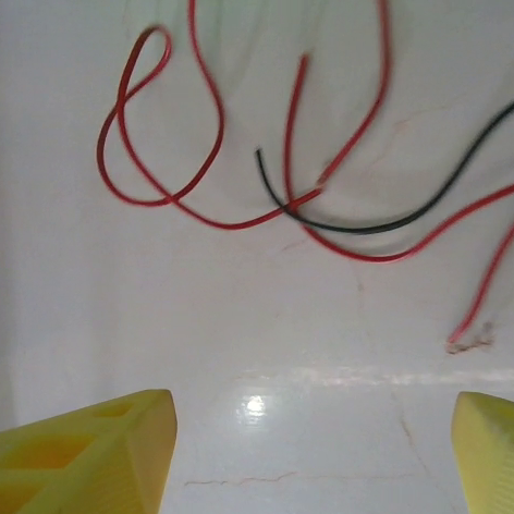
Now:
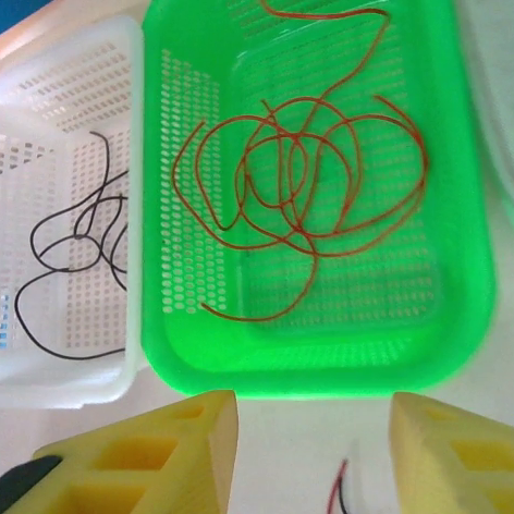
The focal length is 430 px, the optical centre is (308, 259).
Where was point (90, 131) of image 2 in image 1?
out of view
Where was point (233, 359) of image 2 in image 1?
out of view
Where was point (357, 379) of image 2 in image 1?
out of view
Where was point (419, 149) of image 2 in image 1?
out of view
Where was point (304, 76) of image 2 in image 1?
out of view
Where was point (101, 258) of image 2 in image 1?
out of view
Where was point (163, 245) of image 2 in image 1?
out of view
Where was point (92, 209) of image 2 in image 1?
out of view
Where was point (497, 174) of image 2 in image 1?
out of view
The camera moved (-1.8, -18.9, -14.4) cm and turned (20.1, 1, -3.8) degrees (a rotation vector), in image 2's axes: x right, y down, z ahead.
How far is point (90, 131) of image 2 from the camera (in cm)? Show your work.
Same point in image 1: out of view, so can't triangulate
Estimated depth ~ 53.1 cm
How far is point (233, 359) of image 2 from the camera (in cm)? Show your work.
Same point in image 1: out of view, so can't triangulate
Estimated depth ~ 35.0 cm
